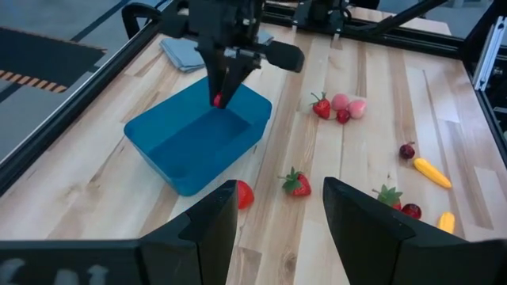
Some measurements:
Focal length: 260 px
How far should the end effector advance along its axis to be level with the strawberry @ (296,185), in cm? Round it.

22

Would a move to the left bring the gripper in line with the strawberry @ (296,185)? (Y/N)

N

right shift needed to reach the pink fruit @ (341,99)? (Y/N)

Y

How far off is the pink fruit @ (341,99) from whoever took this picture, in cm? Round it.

47

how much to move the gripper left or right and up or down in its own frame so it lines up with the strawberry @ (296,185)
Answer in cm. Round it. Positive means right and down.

[4, 12]

